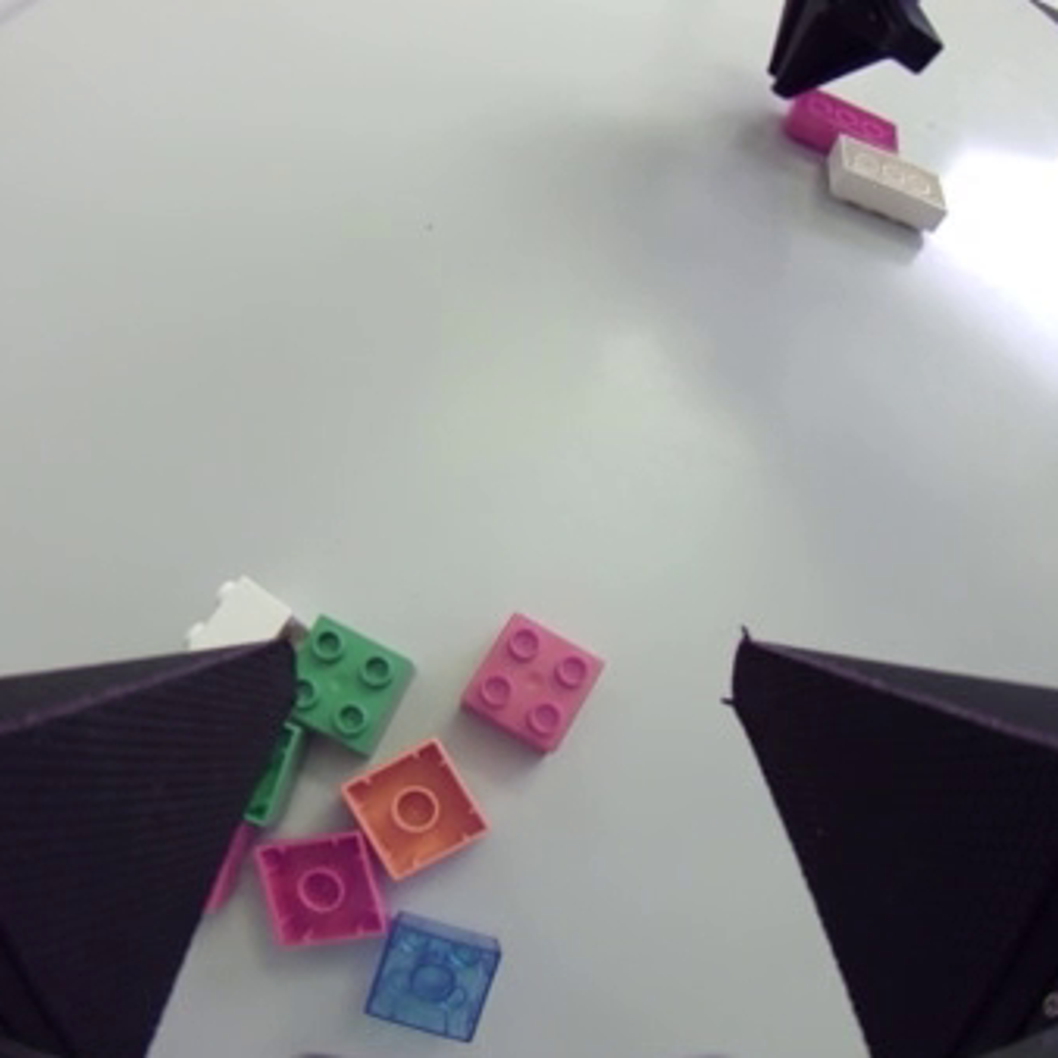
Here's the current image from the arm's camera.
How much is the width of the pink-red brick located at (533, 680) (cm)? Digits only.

3.1

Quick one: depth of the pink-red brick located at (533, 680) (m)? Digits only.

0.199

